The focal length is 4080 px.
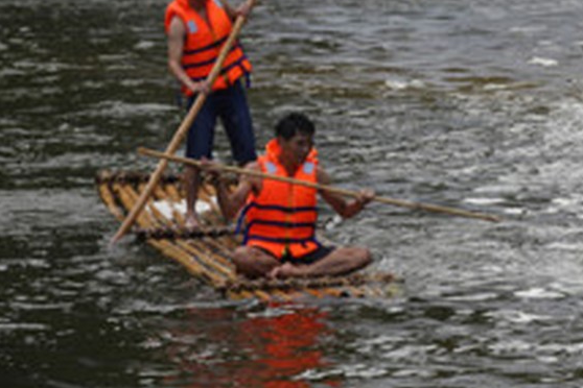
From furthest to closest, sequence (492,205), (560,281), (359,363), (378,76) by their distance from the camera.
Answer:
1. (378,76)
2. (492,205)
3. (560,281)
4. (359,363)

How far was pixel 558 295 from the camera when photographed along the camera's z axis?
18750 mm

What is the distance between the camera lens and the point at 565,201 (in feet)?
77.3

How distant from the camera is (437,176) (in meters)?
25.7

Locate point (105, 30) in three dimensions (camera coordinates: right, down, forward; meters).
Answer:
(-2.07, -1.82, 45.41)

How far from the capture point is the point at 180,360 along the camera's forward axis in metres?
16.8

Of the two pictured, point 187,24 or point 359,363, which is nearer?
point 359,363

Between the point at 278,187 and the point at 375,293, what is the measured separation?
1.48m

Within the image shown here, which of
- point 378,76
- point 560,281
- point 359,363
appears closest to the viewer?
point 359,363

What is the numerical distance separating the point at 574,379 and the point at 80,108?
1805 cm

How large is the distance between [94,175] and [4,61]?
13630 millimetres

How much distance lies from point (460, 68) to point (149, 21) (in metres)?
11.3

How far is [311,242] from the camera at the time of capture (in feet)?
66.9

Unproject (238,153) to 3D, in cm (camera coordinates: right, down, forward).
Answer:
(-31, -24, 2393)

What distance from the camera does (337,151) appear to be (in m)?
28.1

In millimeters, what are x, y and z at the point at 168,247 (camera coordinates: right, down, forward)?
(-653, 286, 21748)

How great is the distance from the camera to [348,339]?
57.0 feet

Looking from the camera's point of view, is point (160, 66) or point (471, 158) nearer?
point (471, 158)

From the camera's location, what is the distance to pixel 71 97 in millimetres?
34750

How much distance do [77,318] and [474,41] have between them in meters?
21.7

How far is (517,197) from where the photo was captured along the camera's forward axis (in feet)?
78.5

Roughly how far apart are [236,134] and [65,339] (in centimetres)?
633

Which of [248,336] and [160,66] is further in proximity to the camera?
[160,66]
